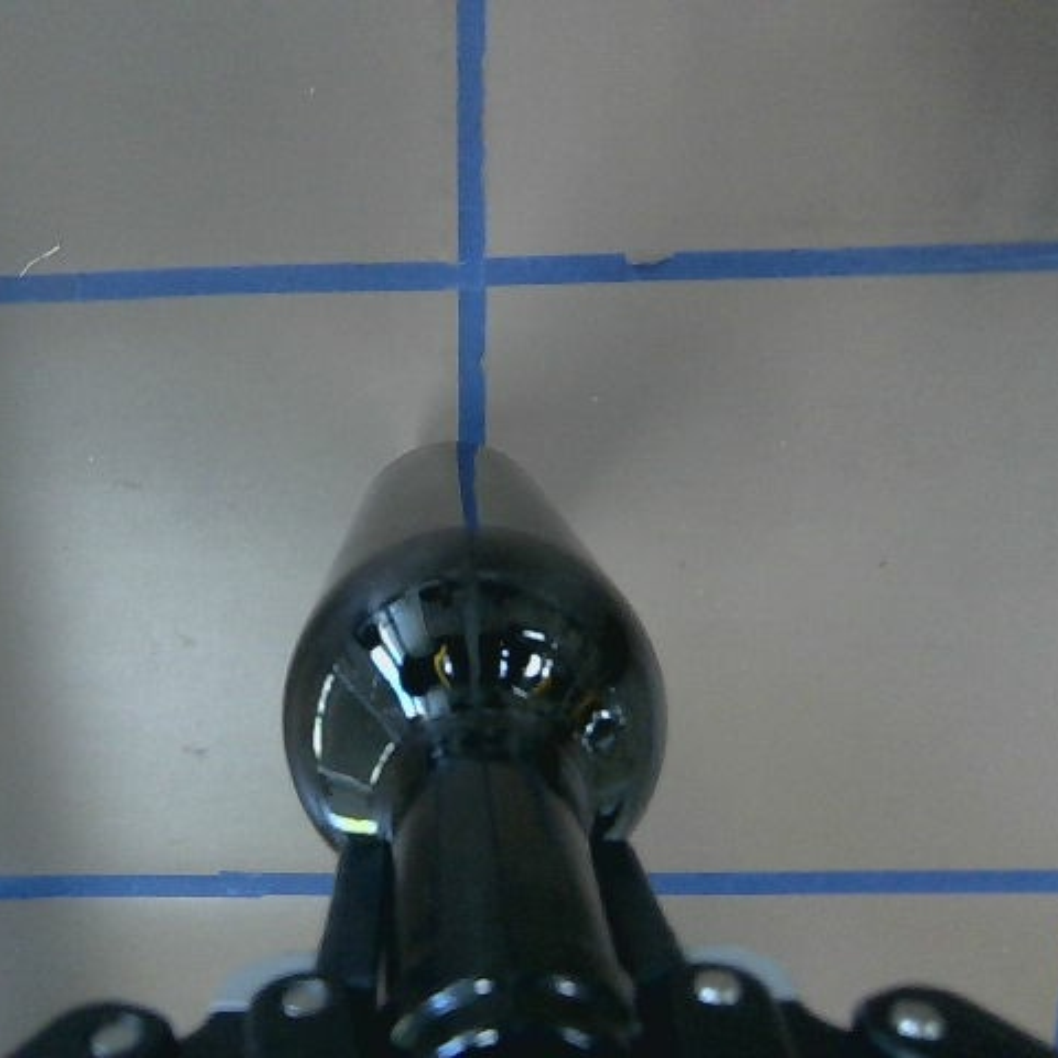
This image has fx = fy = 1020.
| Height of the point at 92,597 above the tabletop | 0.0 in |
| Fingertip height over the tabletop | 9.1 in |
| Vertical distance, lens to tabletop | 14.8 in |
